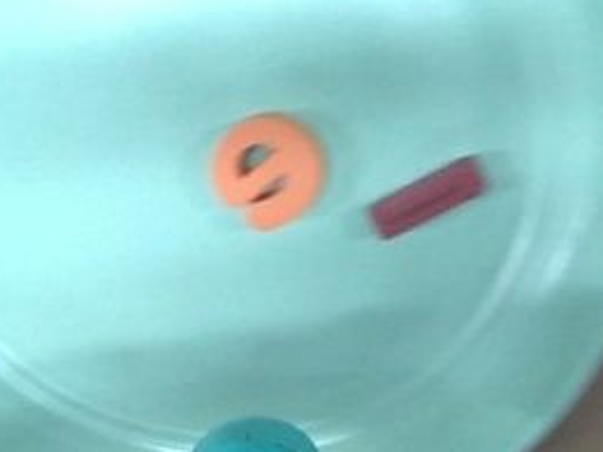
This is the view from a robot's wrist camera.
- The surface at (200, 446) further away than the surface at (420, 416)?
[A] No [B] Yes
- [A] No
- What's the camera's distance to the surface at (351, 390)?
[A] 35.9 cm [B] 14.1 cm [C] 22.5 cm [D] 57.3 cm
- [C] 22.5 cm
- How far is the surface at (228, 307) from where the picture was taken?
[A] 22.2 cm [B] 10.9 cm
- [A] 22.2 cm
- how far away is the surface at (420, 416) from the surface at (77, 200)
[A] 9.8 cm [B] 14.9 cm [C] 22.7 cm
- [A] 9.8 cm
